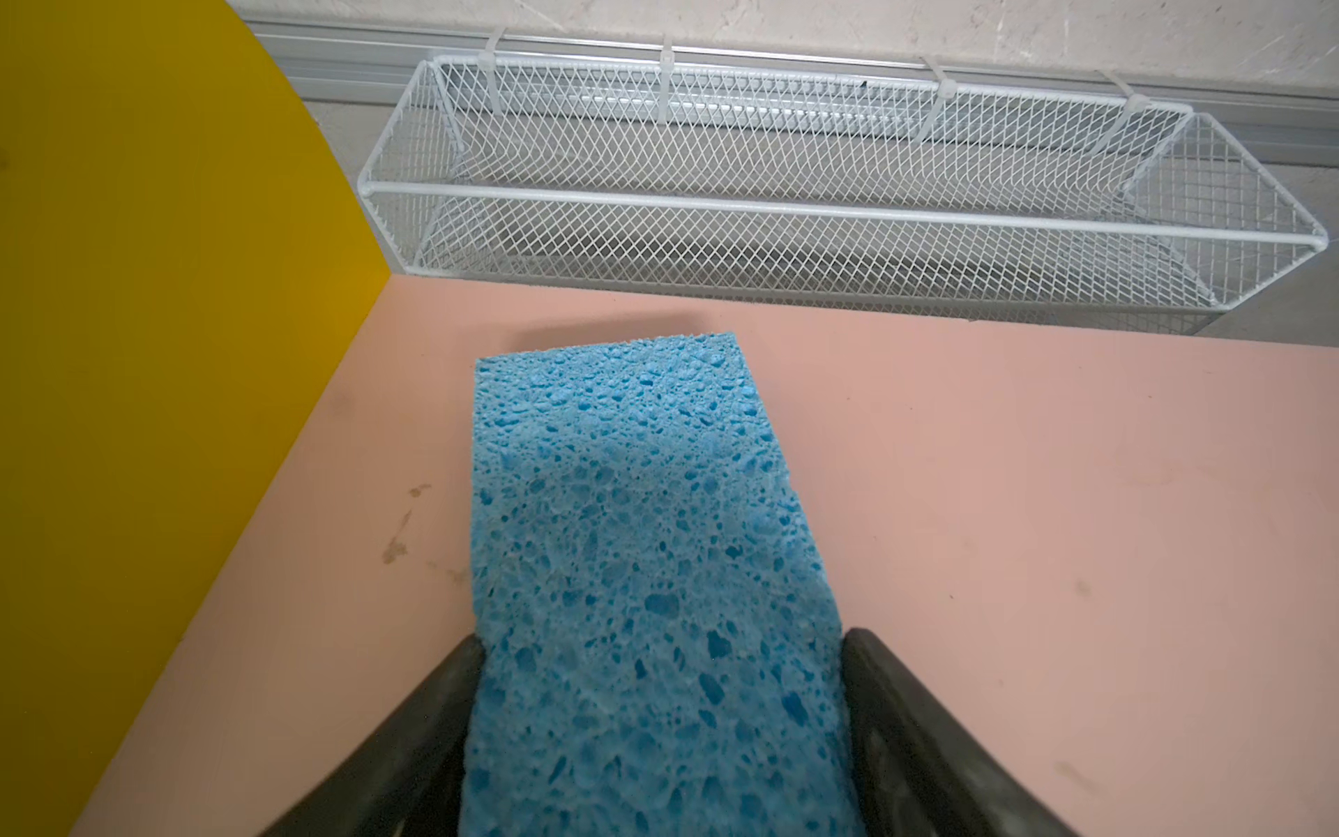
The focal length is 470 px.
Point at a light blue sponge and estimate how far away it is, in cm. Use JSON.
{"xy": [637, 508], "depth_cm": 9.7}
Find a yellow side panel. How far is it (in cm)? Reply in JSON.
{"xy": [145, 363], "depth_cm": 8.7}
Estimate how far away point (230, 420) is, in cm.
10.6
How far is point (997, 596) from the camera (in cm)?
11.5
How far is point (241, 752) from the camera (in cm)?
8.8
